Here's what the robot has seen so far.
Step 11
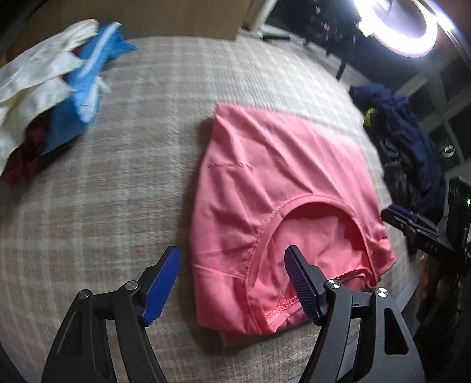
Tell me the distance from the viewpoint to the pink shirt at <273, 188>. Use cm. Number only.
17.3

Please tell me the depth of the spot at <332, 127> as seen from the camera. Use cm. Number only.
27.0

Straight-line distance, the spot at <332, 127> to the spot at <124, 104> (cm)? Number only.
32.6

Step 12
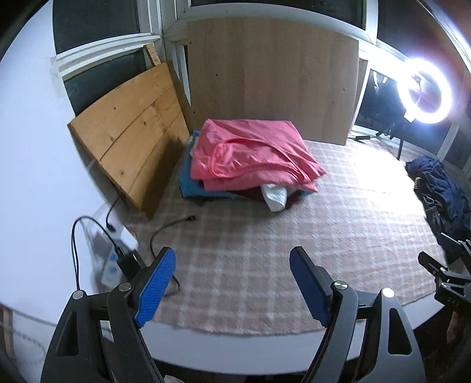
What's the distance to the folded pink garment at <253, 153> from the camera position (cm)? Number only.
37.0

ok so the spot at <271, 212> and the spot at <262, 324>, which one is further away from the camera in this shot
spot at <271, 212>

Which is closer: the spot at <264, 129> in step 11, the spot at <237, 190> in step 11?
spot at <237, 190> in step 11

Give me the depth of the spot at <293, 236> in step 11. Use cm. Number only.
16.9

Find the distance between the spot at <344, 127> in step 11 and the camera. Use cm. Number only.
28.8

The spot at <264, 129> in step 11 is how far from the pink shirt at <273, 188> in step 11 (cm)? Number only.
7.0

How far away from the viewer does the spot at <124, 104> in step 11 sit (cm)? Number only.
17.0

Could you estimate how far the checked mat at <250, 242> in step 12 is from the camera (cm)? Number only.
36.1

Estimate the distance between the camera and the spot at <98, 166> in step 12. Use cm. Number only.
29.1

